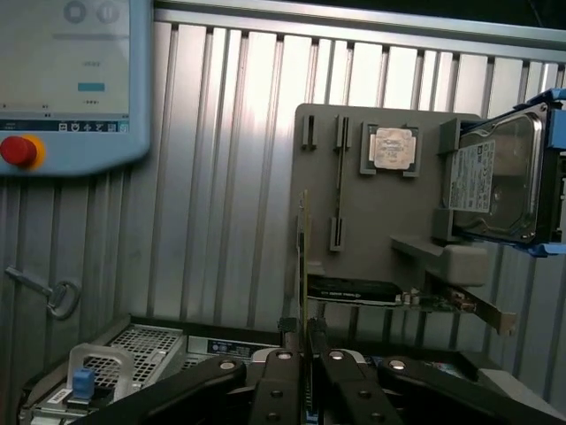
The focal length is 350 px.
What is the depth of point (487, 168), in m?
0.299
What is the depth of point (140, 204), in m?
0.397
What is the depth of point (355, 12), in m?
0.386
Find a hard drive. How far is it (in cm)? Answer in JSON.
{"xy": [504, 176], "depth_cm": 27.6}
